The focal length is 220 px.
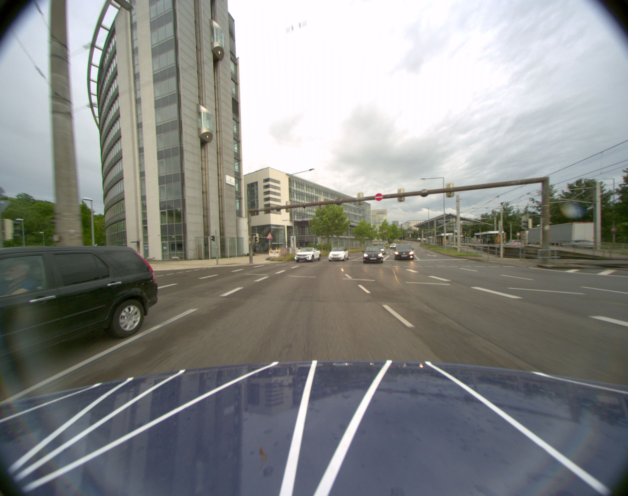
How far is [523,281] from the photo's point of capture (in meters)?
8.79

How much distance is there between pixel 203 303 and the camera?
6.93 meters

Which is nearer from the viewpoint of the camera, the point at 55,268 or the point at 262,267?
the point at 55,268

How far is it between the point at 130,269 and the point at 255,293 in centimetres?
421

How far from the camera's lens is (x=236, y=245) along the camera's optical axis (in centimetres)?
3659

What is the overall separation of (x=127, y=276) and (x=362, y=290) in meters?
6.77

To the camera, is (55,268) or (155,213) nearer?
(55,268)

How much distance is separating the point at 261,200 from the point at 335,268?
2045 inches

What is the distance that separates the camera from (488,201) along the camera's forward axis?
26.5 meters

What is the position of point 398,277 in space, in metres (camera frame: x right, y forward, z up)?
(4.11, 10.92, -1.35)

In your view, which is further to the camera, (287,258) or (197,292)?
(287,258)

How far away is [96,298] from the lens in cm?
350

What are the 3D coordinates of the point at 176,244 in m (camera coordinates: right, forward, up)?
(-18.78, 29.72, 0.72)

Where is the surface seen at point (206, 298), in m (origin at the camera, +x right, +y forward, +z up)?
(-3.82, 7.72, -1.66)

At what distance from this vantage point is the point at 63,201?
21.3 feet

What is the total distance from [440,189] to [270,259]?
18830mm

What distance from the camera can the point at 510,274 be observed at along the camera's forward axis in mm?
10721

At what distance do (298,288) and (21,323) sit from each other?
689cm

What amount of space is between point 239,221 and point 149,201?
12841 mm

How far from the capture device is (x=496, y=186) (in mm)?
14134

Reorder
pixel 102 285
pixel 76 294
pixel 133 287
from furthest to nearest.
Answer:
pixel 133 287 → pixel 102 285 → pixel 76 294

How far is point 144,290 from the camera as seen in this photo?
176 inches

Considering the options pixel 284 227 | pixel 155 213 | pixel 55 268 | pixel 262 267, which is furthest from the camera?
pixel 284 227
